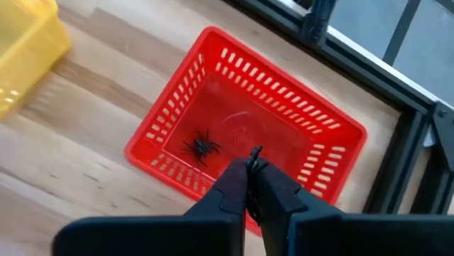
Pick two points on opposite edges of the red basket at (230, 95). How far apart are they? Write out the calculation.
Physical size ≈ 15.1 cm
Edges: (165, 88), (334, 202)
Size in the image = √((334 − 165)² + (202 − 88)²) = 204 px
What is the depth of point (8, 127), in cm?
18.7
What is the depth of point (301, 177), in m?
0.218
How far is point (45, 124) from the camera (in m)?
0.192
